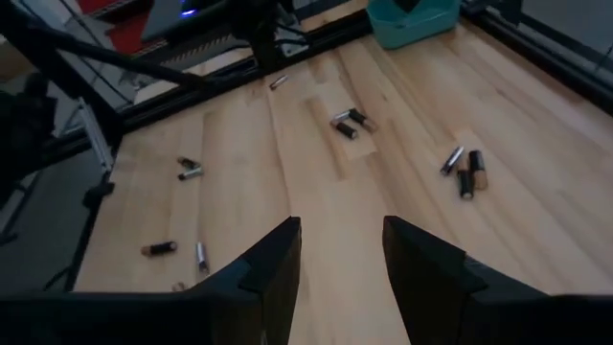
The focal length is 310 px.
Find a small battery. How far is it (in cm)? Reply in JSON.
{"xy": [477, 163], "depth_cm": 34.9}
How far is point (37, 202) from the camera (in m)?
2.18
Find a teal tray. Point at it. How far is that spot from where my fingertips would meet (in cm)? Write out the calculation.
Where the fingertips would meet: at (339, 227), depth ≈ 10.9 cm
Teal tray: at (400, 28), depth ≈ 52.5 cm
Forward = object depth − fingertip depth = 52.5 − 10.9 = 41.6 cm
Right of the fingertips ≈ 14.5 cm
Down from the fingertips ≈ -26.6 cm
Total distance = √(forward² + right² + down²) = √(41.6² + 14.5² + (-26.6)²) = 51.5 cm
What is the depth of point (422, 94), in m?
0.47
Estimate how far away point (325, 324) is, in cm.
30.3
